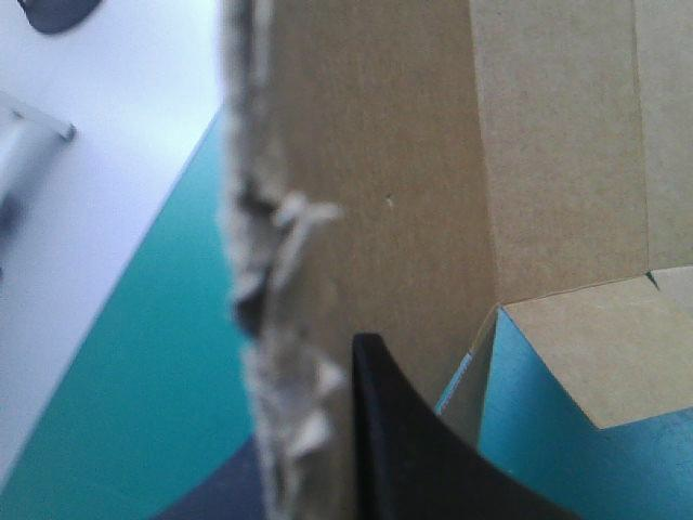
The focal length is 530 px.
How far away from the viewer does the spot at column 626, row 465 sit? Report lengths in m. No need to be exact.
It's about 0.36 meters away.

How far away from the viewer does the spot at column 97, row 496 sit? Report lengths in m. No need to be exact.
It's about 0.53 meters away.

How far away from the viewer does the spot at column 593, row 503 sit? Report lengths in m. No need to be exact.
It's about 0.36 meters away.

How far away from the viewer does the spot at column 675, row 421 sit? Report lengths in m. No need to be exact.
It's about 0.35 meters away.

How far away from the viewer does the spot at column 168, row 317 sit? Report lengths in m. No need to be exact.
It's about 0.54 meters away.

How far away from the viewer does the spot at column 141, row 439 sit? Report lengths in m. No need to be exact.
It's about 0.52 meters away.

